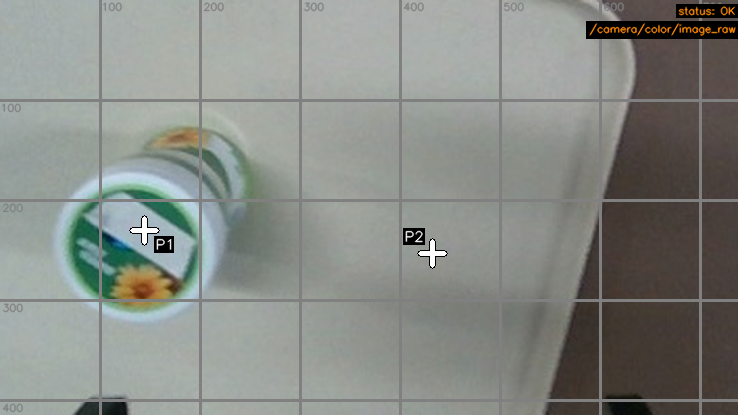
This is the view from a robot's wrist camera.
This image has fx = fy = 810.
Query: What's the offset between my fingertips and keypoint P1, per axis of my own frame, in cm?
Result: 8.0 centimetres to the left; 0.6 centimetres up; 10.6 centimetres forward
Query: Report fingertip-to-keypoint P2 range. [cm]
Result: 21.1 centimetres
